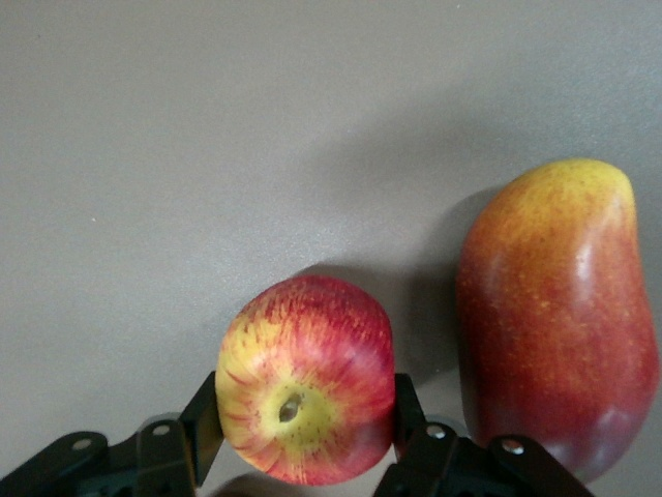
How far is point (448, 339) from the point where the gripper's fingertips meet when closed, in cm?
6.9

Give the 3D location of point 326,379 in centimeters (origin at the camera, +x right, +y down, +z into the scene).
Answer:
(-0.3, 4.0, 12.8)

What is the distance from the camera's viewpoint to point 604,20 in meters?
0.165

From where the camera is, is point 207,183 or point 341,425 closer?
point 341,425

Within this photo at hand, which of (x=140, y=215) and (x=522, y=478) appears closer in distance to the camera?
(x=522, y=478)

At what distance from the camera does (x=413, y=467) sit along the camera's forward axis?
0.304 ft

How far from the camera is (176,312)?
0.664ft

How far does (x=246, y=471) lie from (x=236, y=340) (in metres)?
0.110

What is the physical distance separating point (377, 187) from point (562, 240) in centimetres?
8.1

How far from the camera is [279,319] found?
133 millimetres

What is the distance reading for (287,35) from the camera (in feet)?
0.598

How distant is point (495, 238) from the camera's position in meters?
0.141

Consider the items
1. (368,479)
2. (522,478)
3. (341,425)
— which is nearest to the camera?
(522,478)

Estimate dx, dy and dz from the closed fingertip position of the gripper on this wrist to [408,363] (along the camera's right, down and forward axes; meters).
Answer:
(0.045, -0.010, 0.023)

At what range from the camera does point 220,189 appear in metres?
0.193

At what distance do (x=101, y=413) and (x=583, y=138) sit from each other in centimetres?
27.2

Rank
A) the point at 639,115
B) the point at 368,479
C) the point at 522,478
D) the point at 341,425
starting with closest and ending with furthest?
the point at 522,478
the point at 341,425
the point at 639,115
the point at 368,479

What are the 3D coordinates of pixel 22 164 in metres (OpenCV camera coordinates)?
(-0.162, -0.046, 0.206)

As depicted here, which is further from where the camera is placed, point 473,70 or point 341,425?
point 473,70

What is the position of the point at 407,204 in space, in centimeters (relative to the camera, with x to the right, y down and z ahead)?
(3.3, -2.2, 18.1)

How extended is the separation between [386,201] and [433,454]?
110 mm

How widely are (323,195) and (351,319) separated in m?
0.072

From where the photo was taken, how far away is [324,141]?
18.5 cm

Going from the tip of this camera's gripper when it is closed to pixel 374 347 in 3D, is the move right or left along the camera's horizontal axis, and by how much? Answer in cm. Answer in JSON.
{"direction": "right", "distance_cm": 2.4}

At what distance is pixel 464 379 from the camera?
15.3 centimetres

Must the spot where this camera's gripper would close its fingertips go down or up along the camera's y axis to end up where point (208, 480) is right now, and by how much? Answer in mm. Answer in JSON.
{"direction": "down", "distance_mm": 57}

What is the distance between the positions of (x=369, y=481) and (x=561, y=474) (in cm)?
12.6
